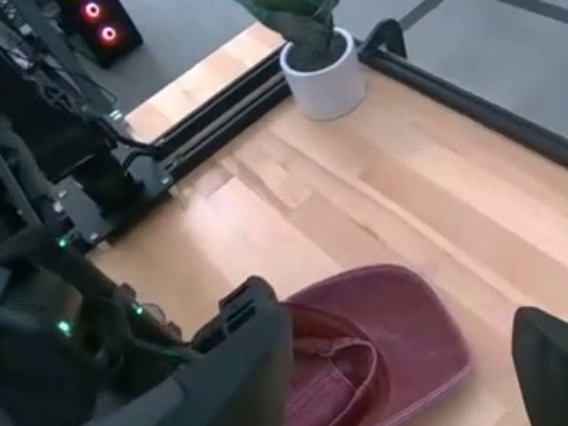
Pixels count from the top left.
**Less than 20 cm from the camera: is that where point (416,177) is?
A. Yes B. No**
B.

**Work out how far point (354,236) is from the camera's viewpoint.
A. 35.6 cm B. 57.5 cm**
B.

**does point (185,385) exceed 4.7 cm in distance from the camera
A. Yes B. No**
A.

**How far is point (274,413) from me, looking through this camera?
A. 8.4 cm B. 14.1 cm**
A.

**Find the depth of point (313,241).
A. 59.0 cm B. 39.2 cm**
A.

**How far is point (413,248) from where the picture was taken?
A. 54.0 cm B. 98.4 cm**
A.

